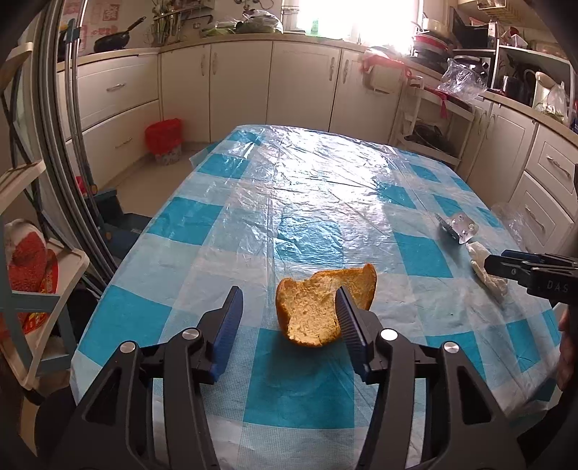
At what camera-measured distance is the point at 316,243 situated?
0.596 ft

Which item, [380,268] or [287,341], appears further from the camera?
[380,268]

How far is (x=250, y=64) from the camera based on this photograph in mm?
957

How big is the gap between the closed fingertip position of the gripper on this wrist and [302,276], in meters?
0.026

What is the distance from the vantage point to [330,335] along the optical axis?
0.104 meters

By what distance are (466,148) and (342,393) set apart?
1.305 m

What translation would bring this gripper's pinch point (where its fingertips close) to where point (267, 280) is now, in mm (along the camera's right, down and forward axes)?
(-13, -5, 17)

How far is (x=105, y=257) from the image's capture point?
462 mm

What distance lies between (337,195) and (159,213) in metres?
0.189

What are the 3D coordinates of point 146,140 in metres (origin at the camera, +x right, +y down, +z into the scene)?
(-0.856, -0.574, 1.071)

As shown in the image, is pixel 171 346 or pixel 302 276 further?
pixel 302 276

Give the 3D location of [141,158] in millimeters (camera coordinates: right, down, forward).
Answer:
(-903, -477, 1107)

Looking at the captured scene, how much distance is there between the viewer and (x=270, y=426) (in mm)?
76

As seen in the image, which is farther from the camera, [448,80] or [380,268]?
[448,80]

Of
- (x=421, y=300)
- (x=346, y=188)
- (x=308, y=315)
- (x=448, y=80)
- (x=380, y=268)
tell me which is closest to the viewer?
(x=308, y=315)

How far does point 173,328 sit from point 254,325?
0.049 m

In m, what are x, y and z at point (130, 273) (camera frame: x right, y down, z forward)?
(-0.114, 0.028, 0.130)

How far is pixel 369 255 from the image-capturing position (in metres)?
0.176

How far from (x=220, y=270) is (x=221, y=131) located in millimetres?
1345

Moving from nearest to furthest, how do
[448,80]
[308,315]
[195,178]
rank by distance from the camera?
1. [308,315]
2. [195,178]
3. [448,80]

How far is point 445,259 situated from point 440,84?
1.296 meters

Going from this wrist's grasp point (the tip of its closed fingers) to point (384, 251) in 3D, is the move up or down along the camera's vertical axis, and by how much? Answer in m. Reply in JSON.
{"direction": "up", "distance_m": 0.020}

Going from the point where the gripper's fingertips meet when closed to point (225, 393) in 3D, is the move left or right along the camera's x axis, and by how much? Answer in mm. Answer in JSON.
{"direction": "left", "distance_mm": 30}

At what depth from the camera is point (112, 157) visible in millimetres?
861

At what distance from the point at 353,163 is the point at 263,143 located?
0.480ft

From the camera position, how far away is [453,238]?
20.9 cm

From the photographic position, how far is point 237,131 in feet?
1.209
